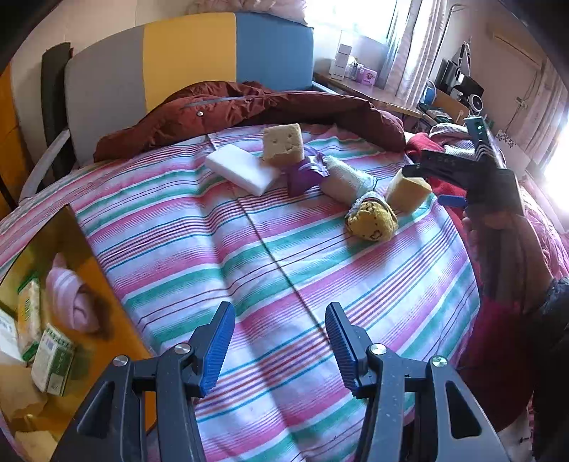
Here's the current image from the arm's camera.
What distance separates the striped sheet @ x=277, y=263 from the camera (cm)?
around 22.5 centimeters

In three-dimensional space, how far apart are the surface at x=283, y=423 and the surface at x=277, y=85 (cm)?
around 107.1 centimeters

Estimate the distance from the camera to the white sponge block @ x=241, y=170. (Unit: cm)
around 27.2 centimeters

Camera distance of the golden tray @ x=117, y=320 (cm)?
around 16.6 centimeters

